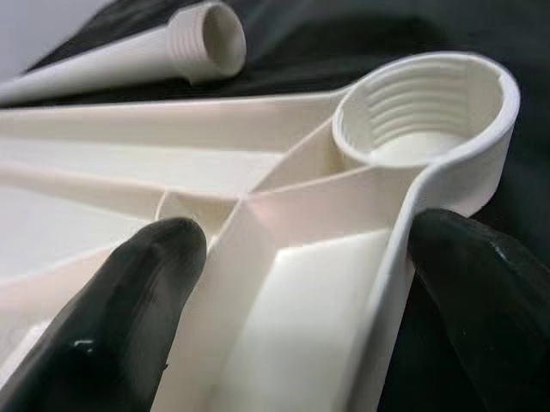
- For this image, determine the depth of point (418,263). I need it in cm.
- Looks like 8.8 cm.
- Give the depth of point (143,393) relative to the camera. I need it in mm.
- Roughly 65 mm from the viewpoint.
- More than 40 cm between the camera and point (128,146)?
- No.
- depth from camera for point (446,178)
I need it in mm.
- The depth is 96 mm.
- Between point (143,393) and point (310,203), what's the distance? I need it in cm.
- About 7.8 cm, straight-line.
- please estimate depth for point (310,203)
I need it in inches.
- Roughly 4.8 in.
